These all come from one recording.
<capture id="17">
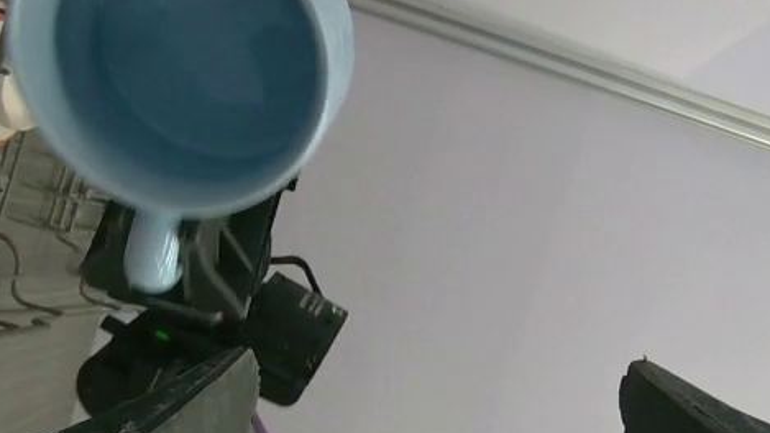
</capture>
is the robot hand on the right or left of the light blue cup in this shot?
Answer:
right
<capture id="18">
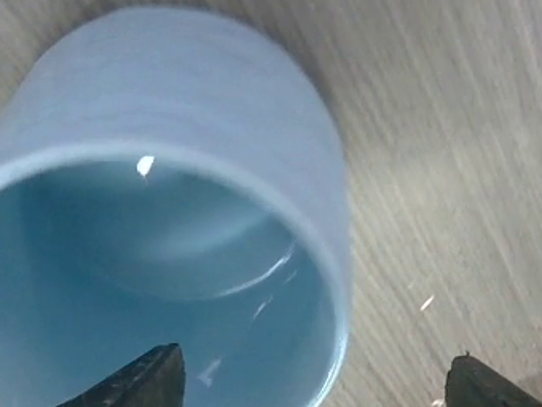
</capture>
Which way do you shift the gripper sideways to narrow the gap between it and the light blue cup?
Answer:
left
